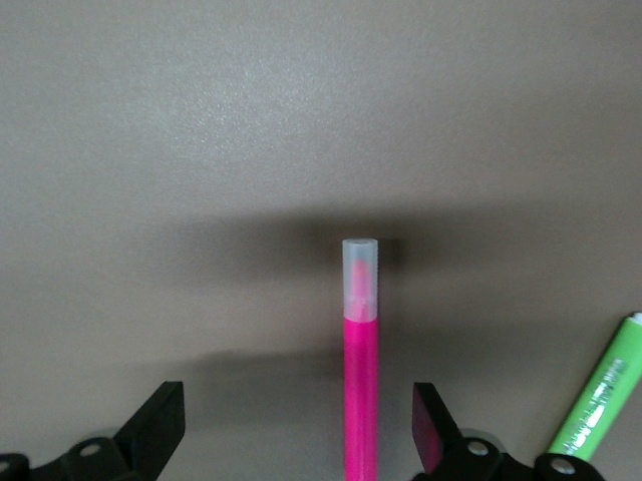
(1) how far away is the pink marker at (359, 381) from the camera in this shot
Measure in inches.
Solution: The z-distance from the camera to the pink marker at (359, 381) is 7 in.
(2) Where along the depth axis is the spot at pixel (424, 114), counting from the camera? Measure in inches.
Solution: The z-distance from the camera to the spot at pixel (424, 114) is 6 in.
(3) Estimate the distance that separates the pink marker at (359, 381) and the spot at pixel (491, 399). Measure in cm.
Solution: The direct distance between the pink marker at (359, 381) and the spot at pixel (491, 399) works out to 7 cm.
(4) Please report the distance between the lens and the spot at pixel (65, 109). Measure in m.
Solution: The camera sees the spot at pixel (65, 109) at a depth of 0.16 m.
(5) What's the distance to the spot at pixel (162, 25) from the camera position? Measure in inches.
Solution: The camera sees the spot at pixel (162, 25) at a depth of 6 in.
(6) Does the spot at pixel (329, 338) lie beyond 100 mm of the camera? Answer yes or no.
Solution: yes
